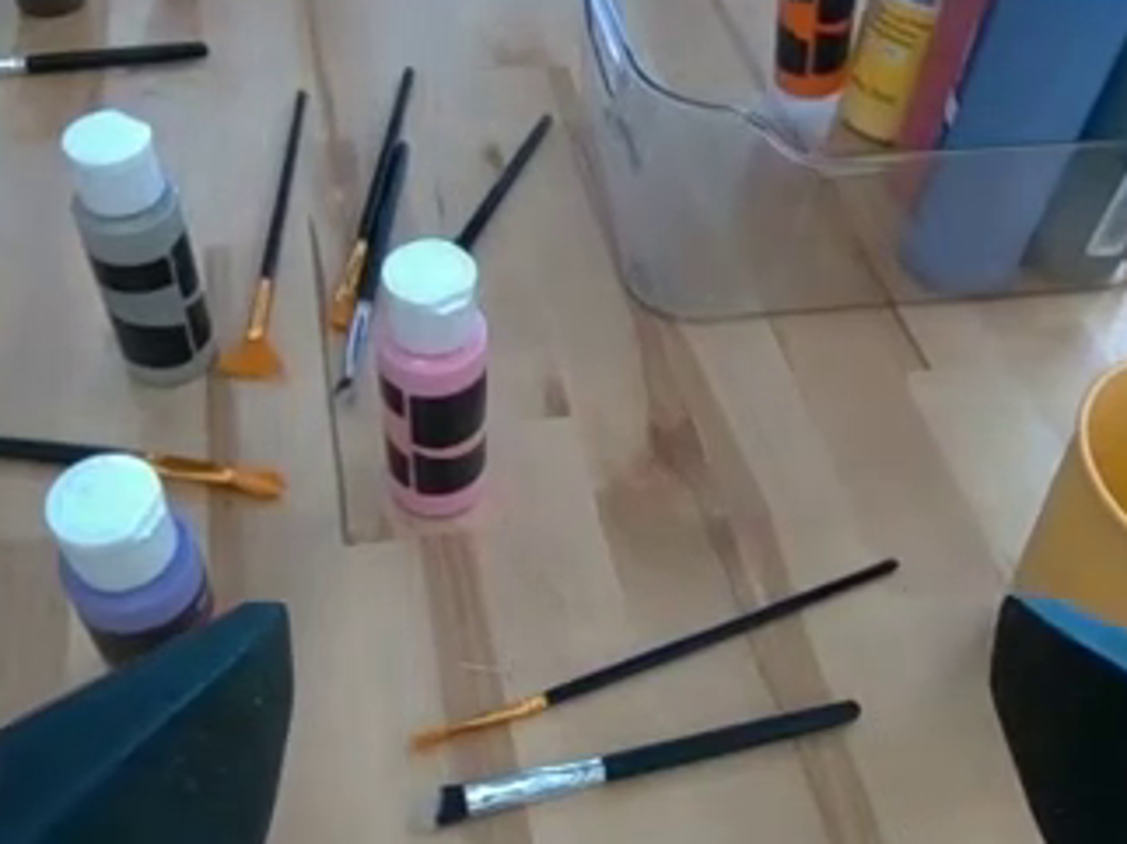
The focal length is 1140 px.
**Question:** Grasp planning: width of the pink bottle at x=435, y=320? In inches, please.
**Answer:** 1.2 in.

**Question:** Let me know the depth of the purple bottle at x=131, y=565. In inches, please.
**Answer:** 10.6 in.

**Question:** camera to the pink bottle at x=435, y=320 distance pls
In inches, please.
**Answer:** 12.5 in.

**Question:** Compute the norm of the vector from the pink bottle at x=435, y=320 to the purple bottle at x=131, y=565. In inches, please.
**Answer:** 4.1 in.

